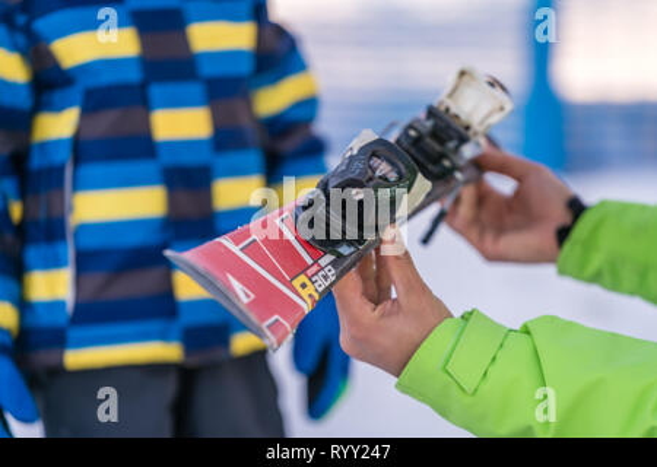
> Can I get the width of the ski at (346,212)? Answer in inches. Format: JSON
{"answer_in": 3.1}
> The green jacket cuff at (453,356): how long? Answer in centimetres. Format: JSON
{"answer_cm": 11.7}
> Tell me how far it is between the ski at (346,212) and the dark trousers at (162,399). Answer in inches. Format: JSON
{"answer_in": 21.8}
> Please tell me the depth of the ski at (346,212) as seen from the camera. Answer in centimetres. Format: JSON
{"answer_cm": 98.5}
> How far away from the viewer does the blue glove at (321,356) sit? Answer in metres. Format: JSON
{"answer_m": 1.563}
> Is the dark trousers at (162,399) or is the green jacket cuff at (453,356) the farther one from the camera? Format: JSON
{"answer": "dark trousers"}
